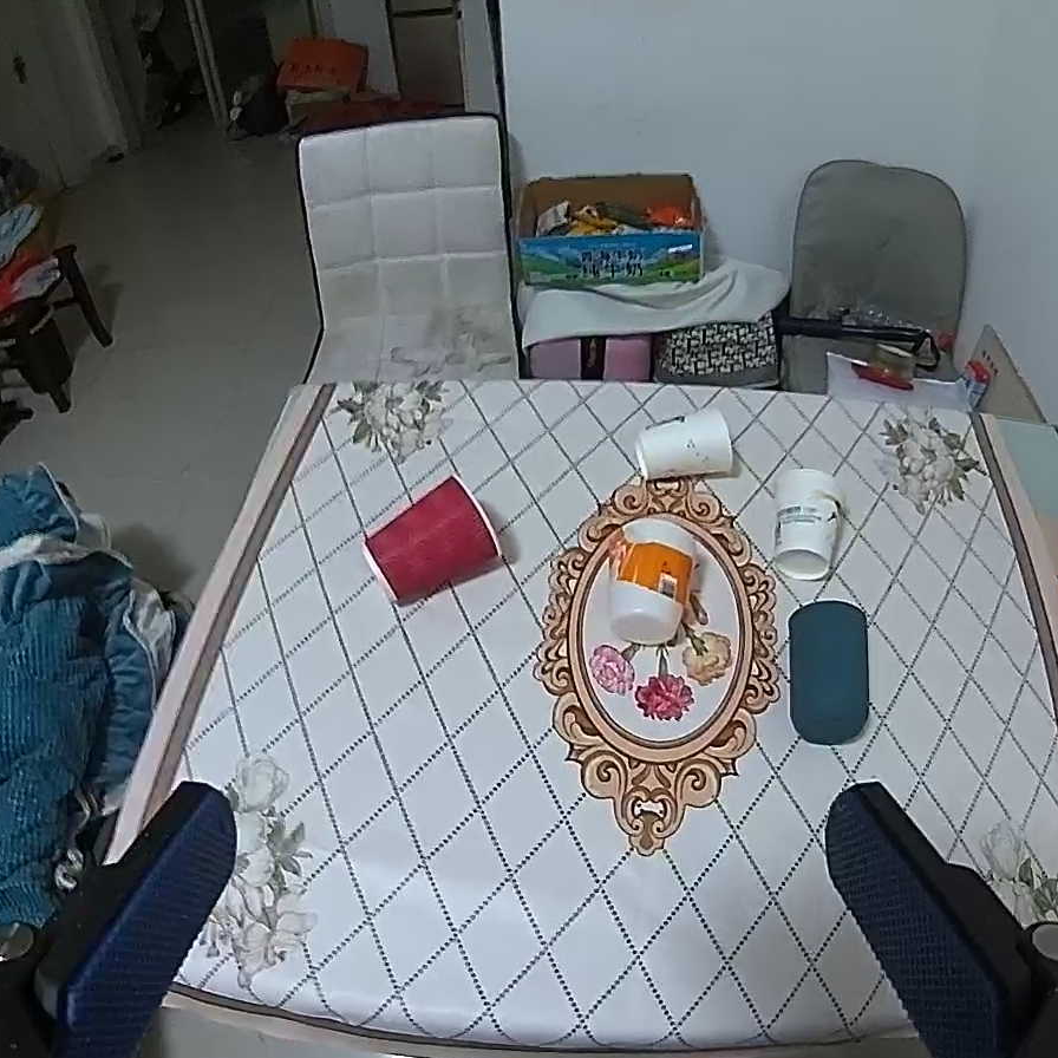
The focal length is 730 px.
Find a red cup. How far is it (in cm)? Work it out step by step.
Pixel: (433, 541)
Edges: (381, 577), (486, 514)
Size in the image = √((486 - 381)² + (577 - 514)²) = 122 px
Actual size ≈ 10.8 cm
Depth = focal length × actual size / size in the image = 730 × 10.8 / 122 = 64.6 cm
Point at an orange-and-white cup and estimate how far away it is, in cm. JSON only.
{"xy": [652, 579], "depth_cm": 59.4}
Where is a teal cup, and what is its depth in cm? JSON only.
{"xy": [829, 673], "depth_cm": 55.1}
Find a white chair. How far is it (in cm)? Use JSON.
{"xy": [410, 246], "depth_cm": 132.8}
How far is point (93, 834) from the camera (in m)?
0.942
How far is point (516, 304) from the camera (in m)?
1.421
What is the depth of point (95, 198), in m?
3.304
